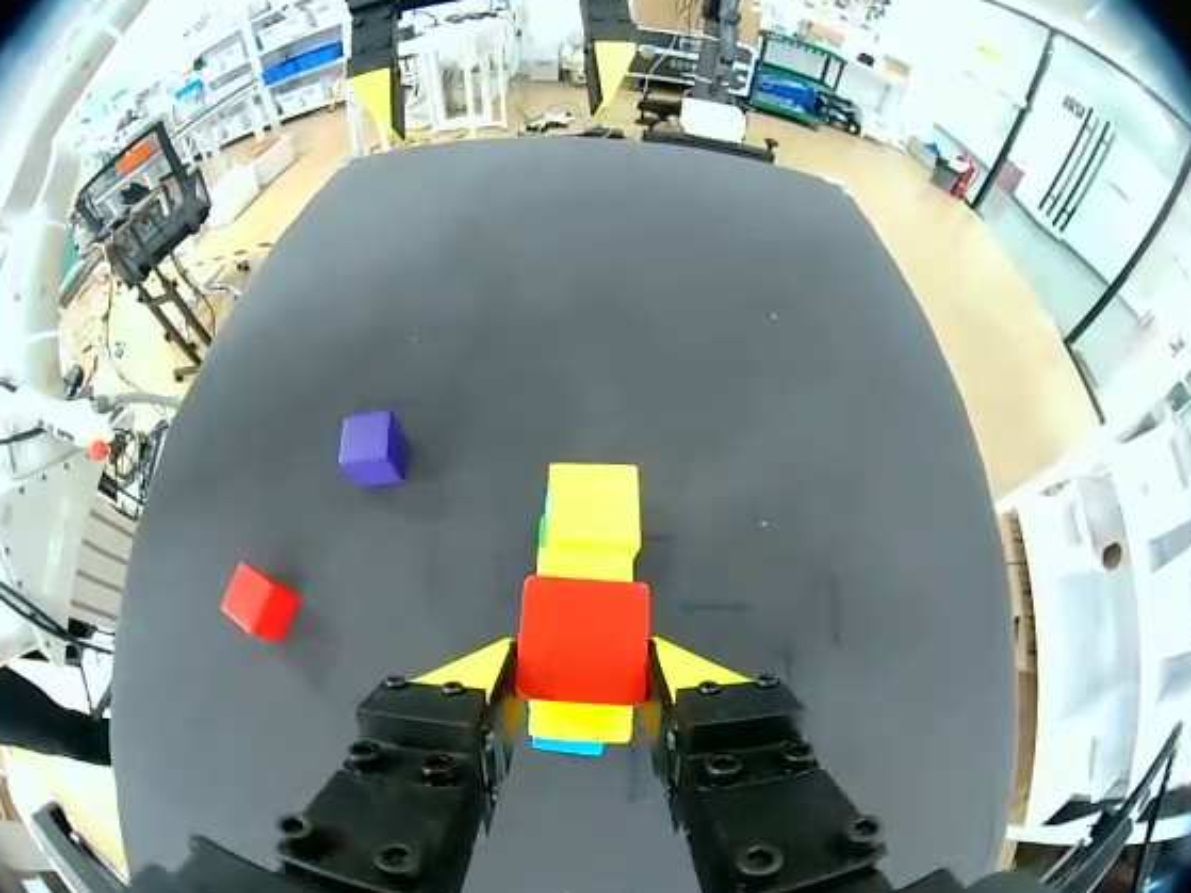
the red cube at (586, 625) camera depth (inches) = 4
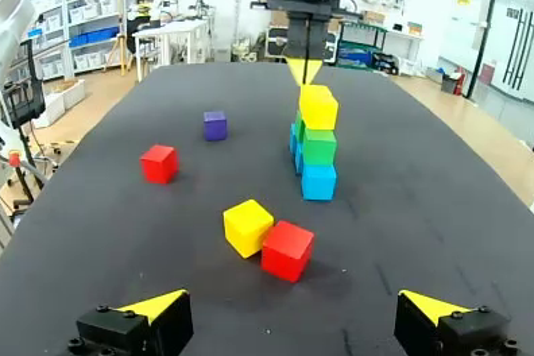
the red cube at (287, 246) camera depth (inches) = 8
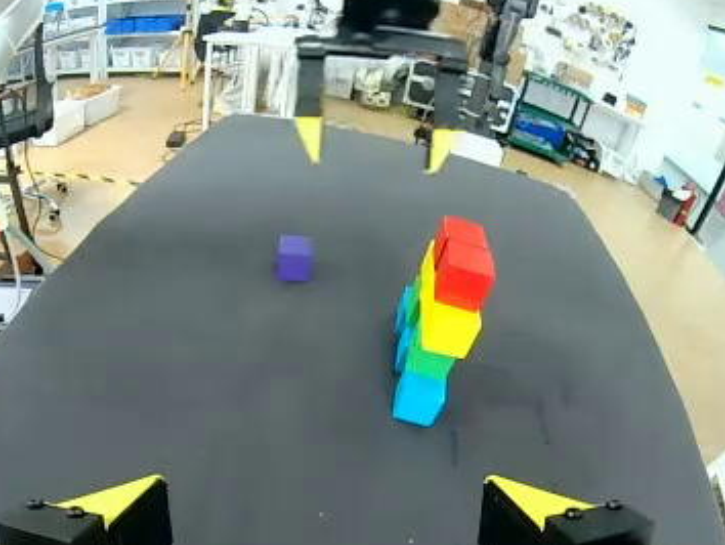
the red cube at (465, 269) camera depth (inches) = 10
